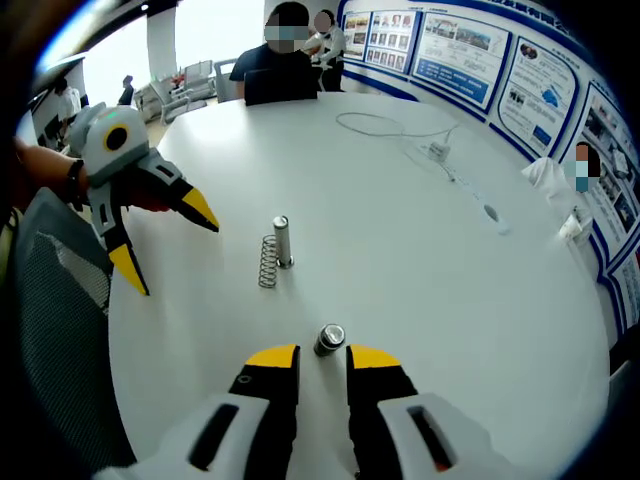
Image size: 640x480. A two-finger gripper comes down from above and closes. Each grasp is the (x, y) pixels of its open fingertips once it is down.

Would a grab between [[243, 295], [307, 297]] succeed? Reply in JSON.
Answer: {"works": false, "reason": "misses"}

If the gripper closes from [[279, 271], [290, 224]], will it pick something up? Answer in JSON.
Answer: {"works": true}

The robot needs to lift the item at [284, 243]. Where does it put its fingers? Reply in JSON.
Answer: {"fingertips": [[255, 244], [310, 245]]}

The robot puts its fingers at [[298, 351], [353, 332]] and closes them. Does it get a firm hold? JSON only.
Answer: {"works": true}

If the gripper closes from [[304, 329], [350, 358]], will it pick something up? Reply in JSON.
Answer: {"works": true}

